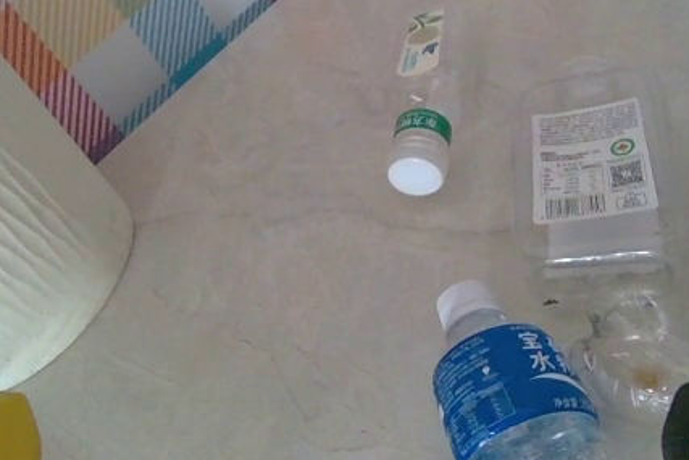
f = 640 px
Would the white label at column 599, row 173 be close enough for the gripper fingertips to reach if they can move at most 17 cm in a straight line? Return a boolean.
false
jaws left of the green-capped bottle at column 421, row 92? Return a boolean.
true
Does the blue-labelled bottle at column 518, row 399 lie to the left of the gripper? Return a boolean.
false
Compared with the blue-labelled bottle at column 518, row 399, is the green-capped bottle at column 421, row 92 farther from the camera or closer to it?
farther
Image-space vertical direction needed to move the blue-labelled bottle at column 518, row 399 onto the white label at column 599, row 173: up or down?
up
